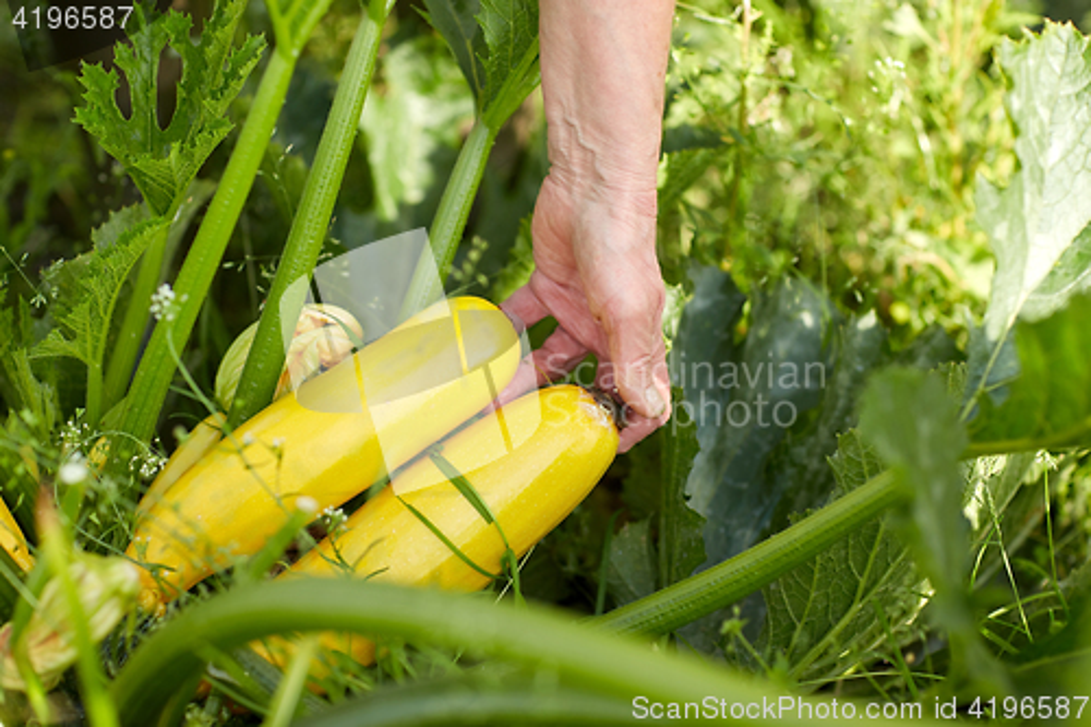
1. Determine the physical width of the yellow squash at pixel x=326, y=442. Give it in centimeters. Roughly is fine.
6 centimeters
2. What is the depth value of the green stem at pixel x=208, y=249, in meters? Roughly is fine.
0.57 meters
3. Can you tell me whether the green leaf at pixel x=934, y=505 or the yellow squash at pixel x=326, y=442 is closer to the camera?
the green leaf
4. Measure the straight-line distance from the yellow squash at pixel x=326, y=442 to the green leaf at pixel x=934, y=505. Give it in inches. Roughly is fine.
13 inches
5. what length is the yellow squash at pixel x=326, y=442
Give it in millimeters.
249 millimeters
